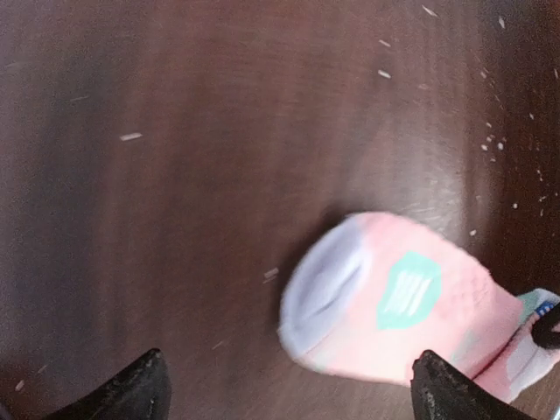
the surface at (241, 319) range from camera: 15.5 centimetres
camera depth of the surface at (124, 63): 14.4 centimetres
the surface at (206, 274) camera distance: 15.3 centimetres
depth at the surface at (280, 138): 14.9 centimetres
the surface at (144, 290) z distance from camera: 15.3 centimetres
camera depth of the surface at (117, 332): 15.4 centimetres
the surface at (280, 138) distance from the surface at (117, 332): 15.2 centimetres
